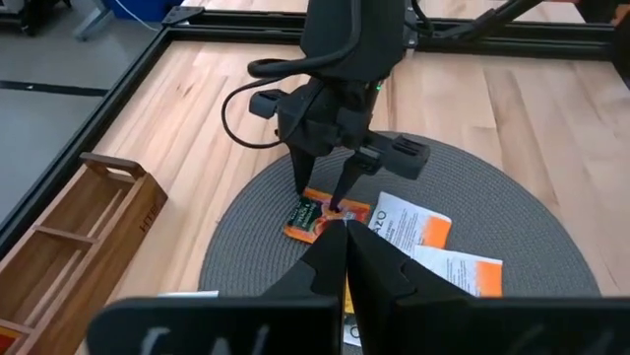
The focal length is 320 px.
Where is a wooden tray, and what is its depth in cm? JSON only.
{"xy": [66, 261], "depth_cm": 31.7}
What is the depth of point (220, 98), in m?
0.468
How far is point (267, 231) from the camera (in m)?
0.336
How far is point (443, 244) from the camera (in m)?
0.317
